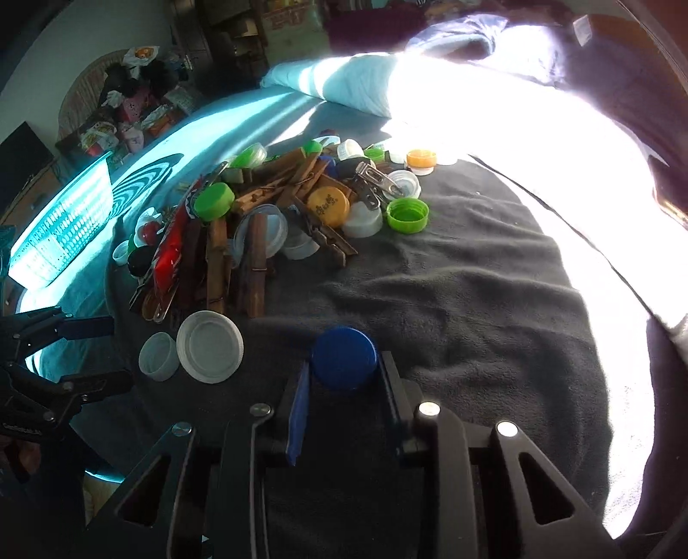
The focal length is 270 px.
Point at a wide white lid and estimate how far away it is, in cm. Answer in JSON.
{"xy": [210, 346], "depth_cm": 13.1}
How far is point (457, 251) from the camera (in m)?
0.16
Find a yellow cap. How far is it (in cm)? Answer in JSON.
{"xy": [327, 207], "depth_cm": 17.4}
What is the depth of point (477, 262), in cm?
15.2
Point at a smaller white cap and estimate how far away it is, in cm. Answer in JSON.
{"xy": [158, 356], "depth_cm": 13.7}
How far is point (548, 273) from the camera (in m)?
0.14
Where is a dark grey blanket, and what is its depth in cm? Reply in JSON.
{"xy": [473, 309], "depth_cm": 13.2}
